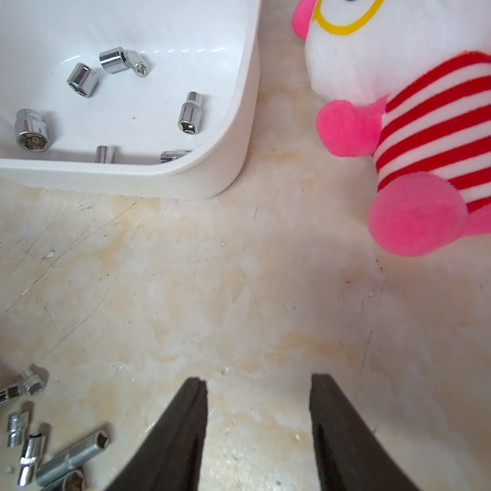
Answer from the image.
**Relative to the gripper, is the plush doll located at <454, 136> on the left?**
Nope

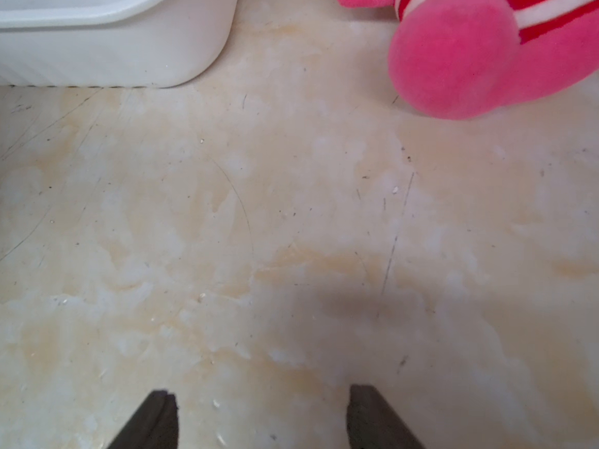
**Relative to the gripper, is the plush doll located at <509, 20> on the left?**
Nope

